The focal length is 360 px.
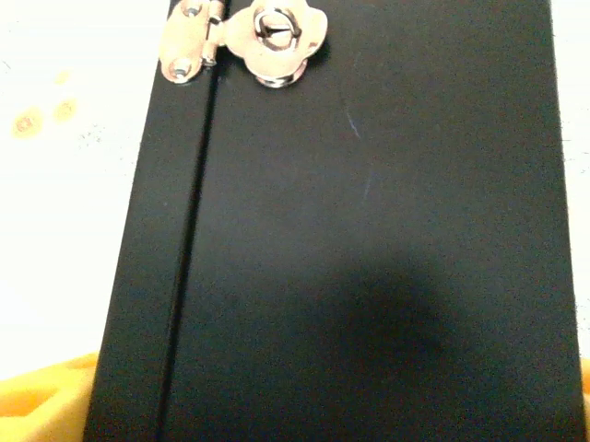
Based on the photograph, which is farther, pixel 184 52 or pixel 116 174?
pixel 116 174

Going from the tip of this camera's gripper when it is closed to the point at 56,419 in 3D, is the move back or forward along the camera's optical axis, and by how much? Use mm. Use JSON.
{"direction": "back", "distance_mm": 34}

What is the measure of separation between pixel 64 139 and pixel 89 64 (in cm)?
7.6

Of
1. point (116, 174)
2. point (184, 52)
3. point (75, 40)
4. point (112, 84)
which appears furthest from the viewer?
point (75, 40)

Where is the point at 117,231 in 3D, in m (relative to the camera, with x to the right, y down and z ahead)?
(-0.141, 0.009, 0.281)

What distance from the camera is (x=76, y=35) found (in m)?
0.344

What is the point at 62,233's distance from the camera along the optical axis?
0.292 metres

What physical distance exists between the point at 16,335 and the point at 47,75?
237 mm

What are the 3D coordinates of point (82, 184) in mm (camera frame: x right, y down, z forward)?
(-180, -30, 299)

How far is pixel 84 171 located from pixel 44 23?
0.181m

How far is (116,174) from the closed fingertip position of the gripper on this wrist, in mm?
262

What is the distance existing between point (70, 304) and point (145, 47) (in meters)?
0.229

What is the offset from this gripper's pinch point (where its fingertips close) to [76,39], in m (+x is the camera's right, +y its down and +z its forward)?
(-0.214, -0.211, 0.249)

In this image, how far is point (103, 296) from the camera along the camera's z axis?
27.0 centimetres

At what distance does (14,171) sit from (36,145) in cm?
3.0

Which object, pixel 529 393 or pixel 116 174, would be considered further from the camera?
pixel 116 174

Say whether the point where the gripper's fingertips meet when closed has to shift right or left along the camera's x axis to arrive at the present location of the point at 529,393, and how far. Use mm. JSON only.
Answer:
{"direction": "right", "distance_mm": 33}

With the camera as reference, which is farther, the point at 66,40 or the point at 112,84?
the point at 66,40

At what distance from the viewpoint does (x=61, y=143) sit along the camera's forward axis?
315 mm

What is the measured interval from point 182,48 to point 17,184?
0.326 meters

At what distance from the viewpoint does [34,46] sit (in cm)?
35.2

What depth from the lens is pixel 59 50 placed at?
344 millimetres

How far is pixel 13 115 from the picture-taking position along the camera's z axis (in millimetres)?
335

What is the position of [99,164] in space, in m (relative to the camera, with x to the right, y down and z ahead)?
(-0.167, -0.047, 0.301)

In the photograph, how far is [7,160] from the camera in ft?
1.059

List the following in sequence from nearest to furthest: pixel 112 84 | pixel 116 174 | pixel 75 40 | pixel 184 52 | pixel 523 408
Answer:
1. pixel 523 408
2. pixel 184 52
3. pixel 116 174
4. pixel 112 84
5. pixel 75 40

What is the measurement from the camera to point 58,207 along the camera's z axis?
11.76 inches
